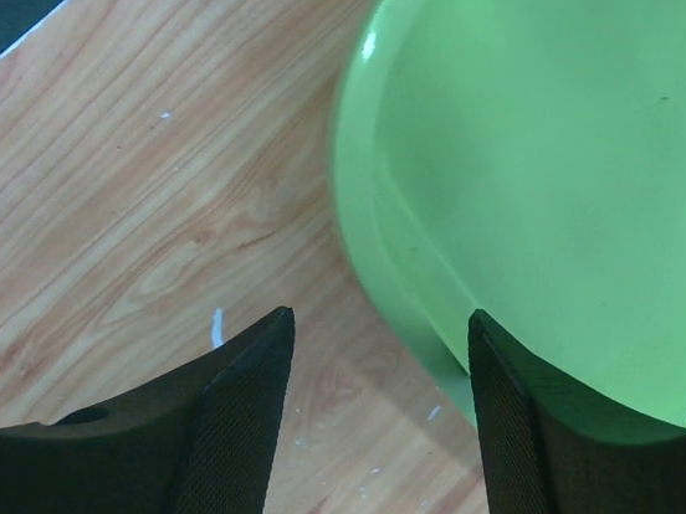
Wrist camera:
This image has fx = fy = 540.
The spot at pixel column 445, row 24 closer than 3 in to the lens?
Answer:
No
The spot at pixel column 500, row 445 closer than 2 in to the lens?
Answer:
No
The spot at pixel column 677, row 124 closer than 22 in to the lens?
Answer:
Yes
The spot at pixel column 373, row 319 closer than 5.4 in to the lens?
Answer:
No
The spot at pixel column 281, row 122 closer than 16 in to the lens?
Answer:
Yes
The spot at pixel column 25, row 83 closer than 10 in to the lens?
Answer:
Yes
